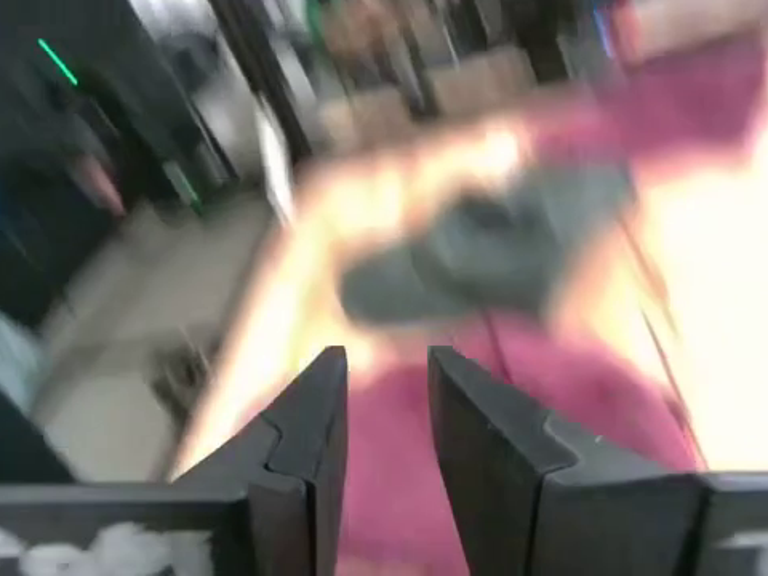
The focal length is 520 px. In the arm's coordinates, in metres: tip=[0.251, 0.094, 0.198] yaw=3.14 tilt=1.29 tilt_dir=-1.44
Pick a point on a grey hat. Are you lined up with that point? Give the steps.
Grey hat: pixel (487, 261)
Spot straight below the gripper: below the picture
Error right in the picture ≈ 0.024 m
Error up in the picture ≈ 0.278 m
Picture right, in the arm's axes = (cos(yaw), sin(yaw)) = (cos(3.14), sin(3.14)) = (-1.000, 0.002)
Picture up, in the arm's axes = (-sin(yaw), cos(yaw)) = (-0.002, -1.000)
Move = error right * picture right + error up * picture up = 0.024 * (-1.000, 0.002) + 0.278 * (-0.002, -1.000) = (-0.025, -0.278) m
Target = tip + move = (0.251, 0.094) + (-0.025, -0.278) = (0.226, -0.184) m
Distance to move = sqrt((-0.025)^2 + (-0.278)^2) = 0.279 m
Lined up (within 0.02 m)? 0.279 >= 0.02, so no
